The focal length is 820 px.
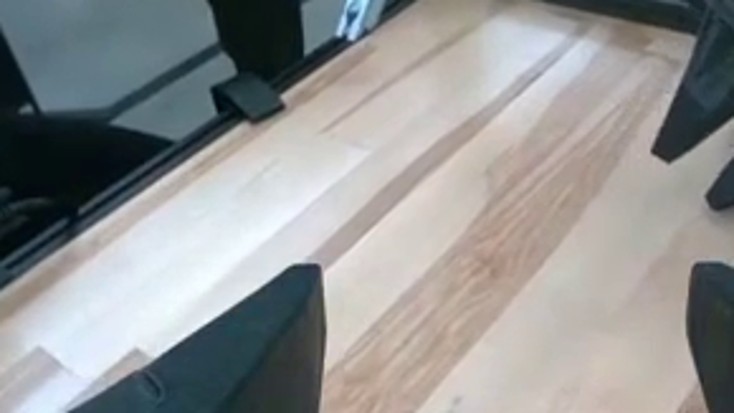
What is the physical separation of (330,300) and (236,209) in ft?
0.31

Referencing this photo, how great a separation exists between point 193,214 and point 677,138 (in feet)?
0.85

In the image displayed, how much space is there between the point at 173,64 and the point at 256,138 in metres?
2.03

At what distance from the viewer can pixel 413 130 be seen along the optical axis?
494 millimetres

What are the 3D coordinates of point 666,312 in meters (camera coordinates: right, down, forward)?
(0.132, 0.047, 0.356)

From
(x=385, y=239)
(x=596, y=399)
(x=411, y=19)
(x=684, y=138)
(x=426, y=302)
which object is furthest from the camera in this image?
(x=411, y=19)

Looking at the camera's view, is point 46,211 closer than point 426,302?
No

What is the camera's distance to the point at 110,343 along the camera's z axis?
1.324 ft

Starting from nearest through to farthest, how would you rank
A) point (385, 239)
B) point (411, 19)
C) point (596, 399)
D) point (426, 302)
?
1. point (596, 399)
2. point (426, 302)
3. point (385, 239)
4. point (411, 19)

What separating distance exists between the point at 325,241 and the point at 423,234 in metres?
0.05

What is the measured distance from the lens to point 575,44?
537 millimetres

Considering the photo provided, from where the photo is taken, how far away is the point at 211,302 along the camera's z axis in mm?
412

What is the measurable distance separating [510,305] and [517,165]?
0.337ft

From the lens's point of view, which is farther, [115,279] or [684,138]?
[115,279]

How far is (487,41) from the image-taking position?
1.832ft

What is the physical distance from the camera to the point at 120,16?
2.71m

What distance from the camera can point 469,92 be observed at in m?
0.52

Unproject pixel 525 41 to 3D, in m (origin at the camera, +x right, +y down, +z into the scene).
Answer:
(0.109, -0.113, 0.550)

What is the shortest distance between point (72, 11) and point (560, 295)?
270.0cm

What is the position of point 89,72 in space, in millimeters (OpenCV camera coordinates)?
(-818, -401, 2480)

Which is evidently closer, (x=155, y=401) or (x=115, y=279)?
(x=155, y=401)

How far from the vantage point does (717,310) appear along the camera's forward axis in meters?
0.09

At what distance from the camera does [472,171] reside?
0.46 m
